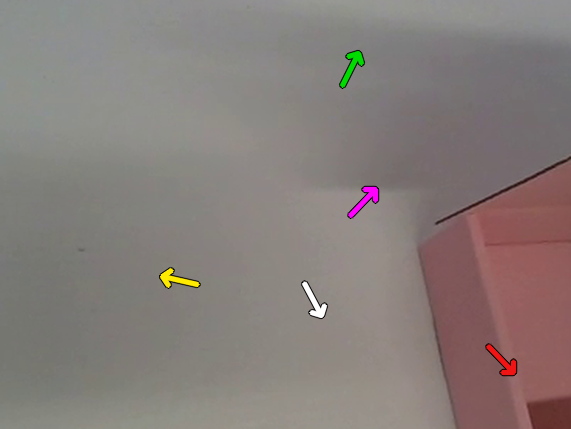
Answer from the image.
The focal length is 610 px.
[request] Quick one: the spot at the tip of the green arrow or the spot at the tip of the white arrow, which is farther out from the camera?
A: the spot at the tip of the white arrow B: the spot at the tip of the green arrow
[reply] B
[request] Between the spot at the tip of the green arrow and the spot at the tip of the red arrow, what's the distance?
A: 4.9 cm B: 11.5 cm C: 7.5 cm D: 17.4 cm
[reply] D
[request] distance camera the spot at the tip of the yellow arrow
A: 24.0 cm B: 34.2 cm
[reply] A
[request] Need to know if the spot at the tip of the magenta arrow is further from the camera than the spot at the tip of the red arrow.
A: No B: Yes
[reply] B
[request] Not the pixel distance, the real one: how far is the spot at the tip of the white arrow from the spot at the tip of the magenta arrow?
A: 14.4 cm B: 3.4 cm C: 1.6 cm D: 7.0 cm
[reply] D
